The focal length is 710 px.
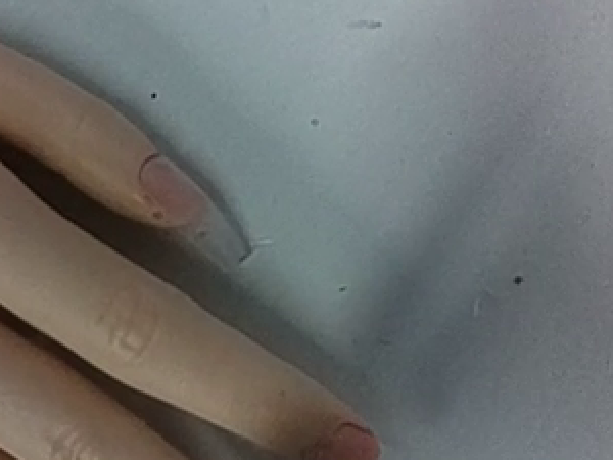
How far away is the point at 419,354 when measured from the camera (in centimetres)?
12.8

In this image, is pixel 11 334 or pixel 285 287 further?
pixel 285 287

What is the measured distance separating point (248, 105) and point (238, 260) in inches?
1.25

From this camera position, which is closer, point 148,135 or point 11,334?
point 11,334

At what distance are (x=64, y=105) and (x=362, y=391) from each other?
0.08m

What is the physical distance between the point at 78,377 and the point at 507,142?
91 mm

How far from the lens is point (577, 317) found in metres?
0.13

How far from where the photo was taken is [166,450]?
0.11m

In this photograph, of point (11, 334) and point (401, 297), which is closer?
point (11, 334)

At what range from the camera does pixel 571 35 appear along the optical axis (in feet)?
0.46

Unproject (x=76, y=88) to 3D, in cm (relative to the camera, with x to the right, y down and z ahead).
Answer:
(-4.3, -2.7, 12.6)

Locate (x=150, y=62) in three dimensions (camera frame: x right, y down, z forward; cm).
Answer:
(-3.2, -3.5, 14.1)

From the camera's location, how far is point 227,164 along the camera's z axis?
0.446ft

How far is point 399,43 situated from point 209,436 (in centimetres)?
8.5

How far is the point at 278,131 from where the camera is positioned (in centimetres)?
13.7

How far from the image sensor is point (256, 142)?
0.448ft

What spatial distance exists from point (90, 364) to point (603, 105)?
0.366 ft

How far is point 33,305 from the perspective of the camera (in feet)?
0.34

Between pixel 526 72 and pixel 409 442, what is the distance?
7.6 centimetres

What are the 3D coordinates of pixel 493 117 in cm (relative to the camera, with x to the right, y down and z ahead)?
(3.7, -2.2, 13.6)

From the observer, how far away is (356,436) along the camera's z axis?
110 millimetres
